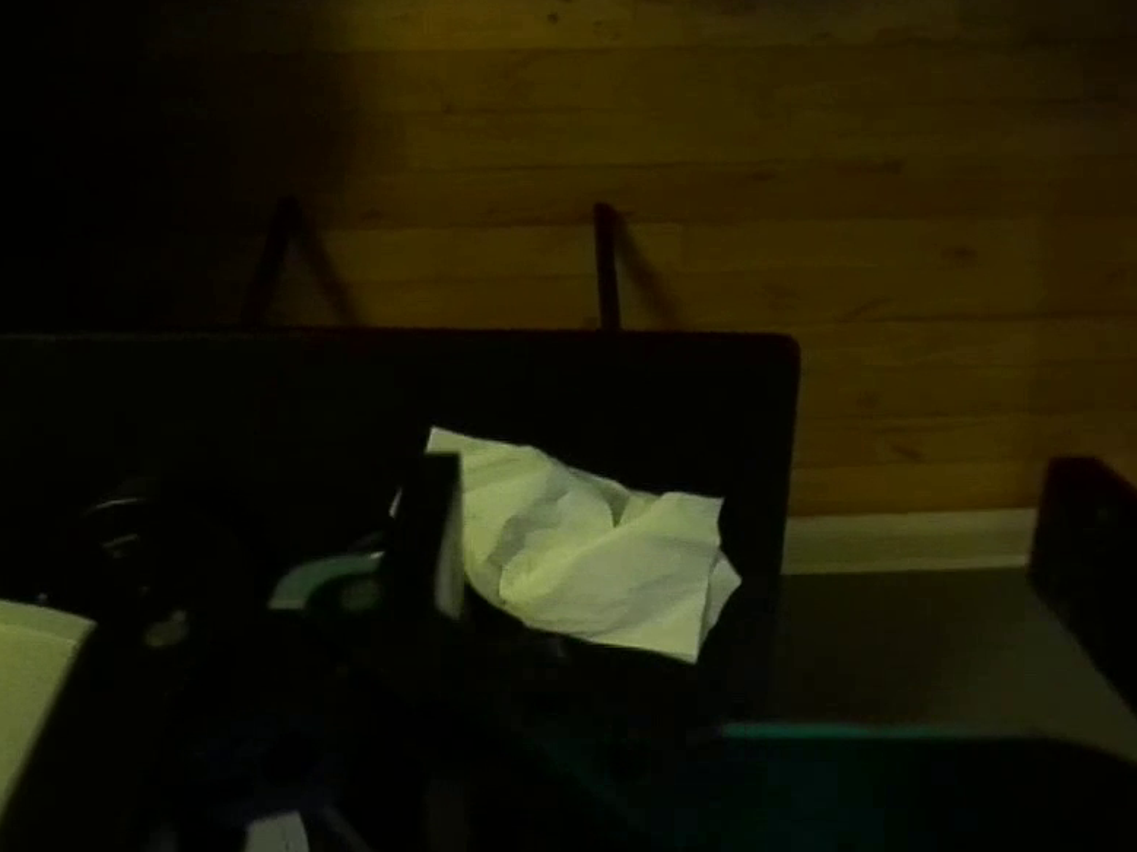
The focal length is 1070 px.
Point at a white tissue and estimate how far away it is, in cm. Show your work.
Location: (596, 560)
Opposite edges: (551, 630), (594, 476)
Apparent size = sqrt((594 - 551)^2 + (630 - 476)^2) = 160 px
Real size: about 9.5 cm
Depth = focal length * real size / apparent size = 1070 * 9.5 / 160 = 63.5 cm
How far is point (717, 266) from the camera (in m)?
1.340
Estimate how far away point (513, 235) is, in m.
1.312
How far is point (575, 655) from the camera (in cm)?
63.8
